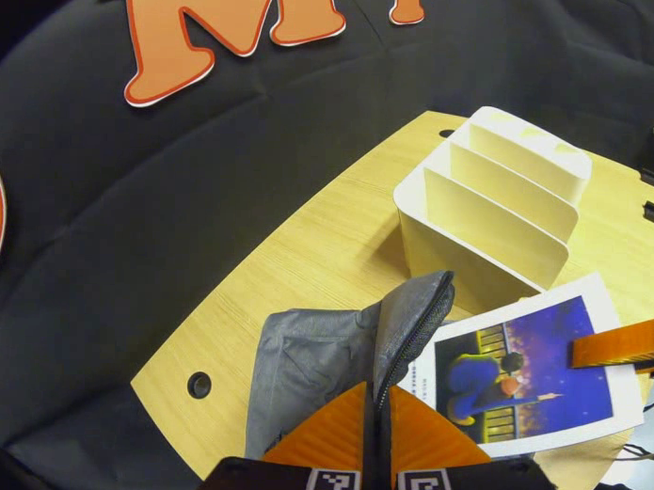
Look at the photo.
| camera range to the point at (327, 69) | 48.1 cm |
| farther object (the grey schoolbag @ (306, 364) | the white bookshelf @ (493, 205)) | the grey schoolbag |
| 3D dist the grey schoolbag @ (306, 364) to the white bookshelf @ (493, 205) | 35.9 cm |
